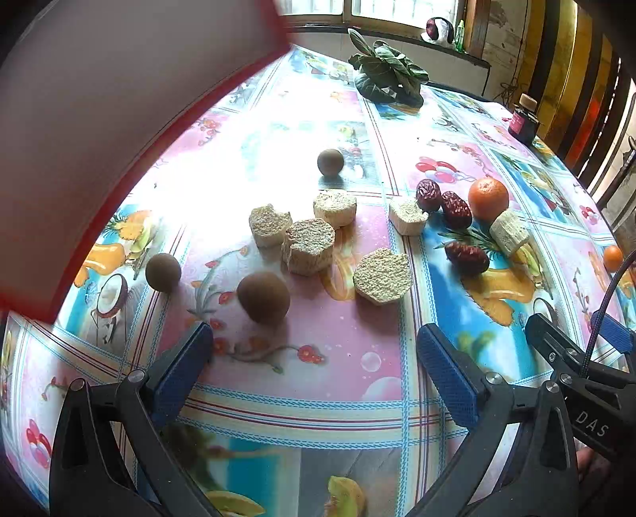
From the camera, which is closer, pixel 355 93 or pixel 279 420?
pixel 279 420

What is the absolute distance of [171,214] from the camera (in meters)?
0.16

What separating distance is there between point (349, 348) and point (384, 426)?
4.2 cm

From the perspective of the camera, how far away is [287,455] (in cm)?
8.1

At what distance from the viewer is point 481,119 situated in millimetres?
316

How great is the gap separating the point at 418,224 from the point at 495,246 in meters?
0.07

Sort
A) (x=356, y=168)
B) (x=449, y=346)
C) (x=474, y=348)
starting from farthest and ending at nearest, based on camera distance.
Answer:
(x=356, y=168) > (x=474, y=348) > (x=449, y=346)

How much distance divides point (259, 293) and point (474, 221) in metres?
0.16

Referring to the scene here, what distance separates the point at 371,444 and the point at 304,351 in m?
0.06

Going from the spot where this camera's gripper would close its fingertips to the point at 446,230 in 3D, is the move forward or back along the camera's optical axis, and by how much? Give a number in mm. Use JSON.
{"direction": "forward", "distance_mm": 24}

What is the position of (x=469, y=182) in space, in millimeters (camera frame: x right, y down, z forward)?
(144, -72, 188)

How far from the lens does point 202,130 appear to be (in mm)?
228

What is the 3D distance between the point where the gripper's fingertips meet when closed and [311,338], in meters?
0.02

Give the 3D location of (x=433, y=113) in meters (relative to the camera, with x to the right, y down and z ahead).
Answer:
(0.179, -0.222, 0.292)

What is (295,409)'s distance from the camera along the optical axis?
9.4 centimetres

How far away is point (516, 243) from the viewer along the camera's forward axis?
12.2cm

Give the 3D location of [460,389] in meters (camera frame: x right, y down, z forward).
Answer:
(0.050, 0.045, 0.066)

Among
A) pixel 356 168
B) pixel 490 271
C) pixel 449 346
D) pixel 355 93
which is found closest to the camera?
pixel 449 346

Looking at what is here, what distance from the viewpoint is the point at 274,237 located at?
0.445ft

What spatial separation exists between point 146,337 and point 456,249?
0.19m

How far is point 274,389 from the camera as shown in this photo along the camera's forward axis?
0.324 feet

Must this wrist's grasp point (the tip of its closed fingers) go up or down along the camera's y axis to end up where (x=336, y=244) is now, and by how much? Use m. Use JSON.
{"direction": "up", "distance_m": 0.044}

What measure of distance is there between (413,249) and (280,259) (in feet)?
0.27

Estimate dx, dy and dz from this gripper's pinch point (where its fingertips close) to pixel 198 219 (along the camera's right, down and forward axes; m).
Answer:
(-0.083, -0.064, 0.028)

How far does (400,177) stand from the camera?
18.4 cm

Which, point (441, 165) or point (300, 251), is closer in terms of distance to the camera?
point (300, 251)

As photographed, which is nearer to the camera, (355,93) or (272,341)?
(272,341)
